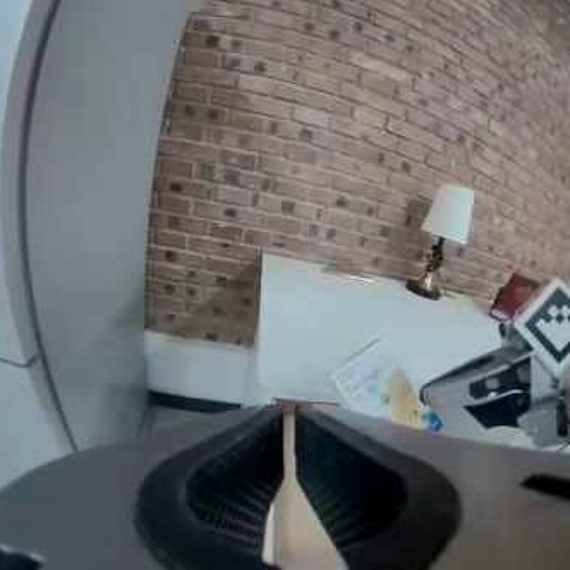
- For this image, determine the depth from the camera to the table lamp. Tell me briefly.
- Estimated at 0.728 m.
